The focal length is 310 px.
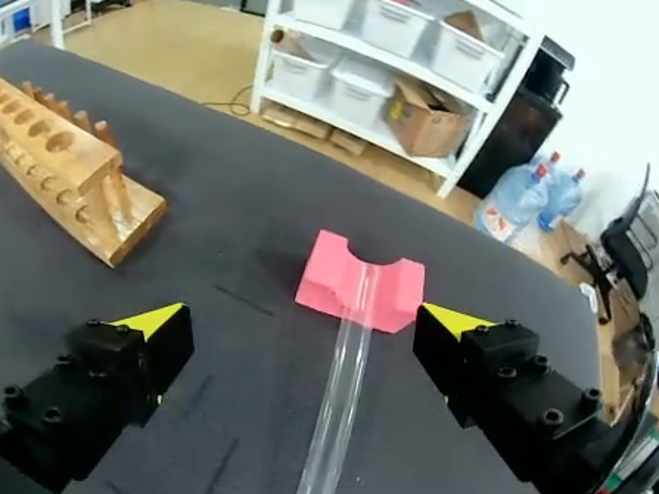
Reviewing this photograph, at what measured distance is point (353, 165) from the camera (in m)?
1.526

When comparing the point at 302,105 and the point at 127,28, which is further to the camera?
the point at 127,28

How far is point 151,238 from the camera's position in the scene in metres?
0.211

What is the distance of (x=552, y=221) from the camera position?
1.595m

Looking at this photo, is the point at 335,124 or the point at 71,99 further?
the point at 335,124

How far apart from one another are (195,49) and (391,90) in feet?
5.428

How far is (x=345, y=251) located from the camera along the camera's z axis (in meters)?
0.212

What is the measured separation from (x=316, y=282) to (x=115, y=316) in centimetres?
13.8

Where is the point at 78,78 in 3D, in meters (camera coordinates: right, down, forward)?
(-0.352, -0.220, 0.282)

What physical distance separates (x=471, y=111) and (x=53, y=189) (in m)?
1.668

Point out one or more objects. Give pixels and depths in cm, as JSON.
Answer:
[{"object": "pink block", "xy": [360, 275], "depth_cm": 21.0}, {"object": "test tube", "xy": [333, 431], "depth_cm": 17.8}]

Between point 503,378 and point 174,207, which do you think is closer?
point 503,378

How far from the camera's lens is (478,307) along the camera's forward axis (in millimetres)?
268

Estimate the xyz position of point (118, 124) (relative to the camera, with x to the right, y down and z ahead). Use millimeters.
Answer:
(-228, -124, 261)

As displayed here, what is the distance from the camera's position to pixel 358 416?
0.188 metres

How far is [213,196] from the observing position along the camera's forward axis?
0.251 m

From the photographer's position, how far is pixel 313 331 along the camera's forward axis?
214 mm

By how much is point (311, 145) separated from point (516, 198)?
1.054 metres
